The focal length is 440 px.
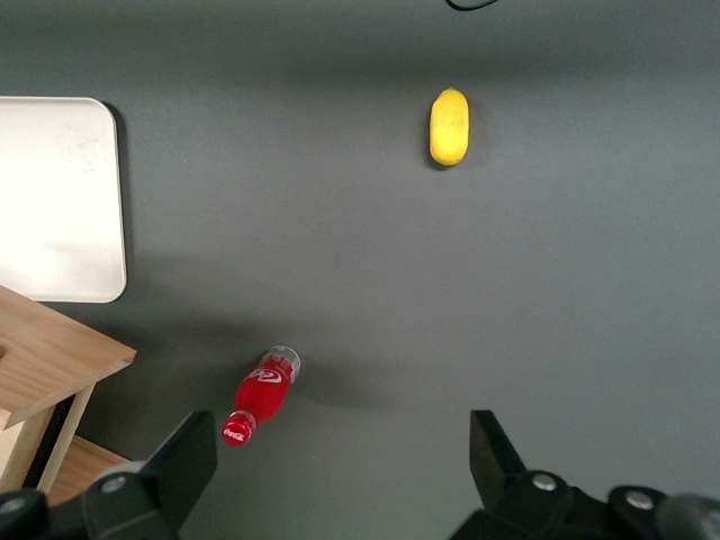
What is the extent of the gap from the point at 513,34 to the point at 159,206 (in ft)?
1.656

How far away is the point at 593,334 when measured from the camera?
587mm

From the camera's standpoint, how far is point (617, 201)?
559mm

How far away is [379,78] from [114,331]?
500mm

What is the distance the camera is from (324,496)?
63.6 centimetres

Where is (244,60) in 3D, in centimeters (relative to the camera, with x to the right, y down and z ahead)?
(-15.2, -26.6, 54.4)

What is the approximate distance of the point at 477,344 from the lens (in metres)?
0.593

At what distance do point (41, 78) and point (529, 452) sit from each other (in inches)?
32.64

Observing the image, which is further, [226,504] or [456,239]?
[226,504]

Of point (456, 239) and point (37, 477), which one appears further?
point (456, 239)

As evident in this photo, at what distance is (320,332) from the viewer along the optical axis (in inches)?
23.51

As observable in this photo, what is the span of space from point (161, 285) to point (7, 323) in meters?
0.224

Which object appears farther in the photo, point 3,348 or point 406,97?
point 406,97

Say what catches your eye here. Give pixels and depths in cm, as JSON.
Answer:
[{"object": "drawer", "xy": [45, 360], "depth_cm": 35.2}]

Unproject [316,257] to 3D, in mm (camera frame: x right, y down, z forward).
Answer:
(-65, -18, 581)

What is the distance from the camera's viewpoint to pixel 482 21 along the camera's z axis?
0.530 metres

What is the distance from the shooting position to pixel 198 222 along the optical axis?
57.9 cm

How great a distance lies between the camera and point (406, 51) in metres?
0.537
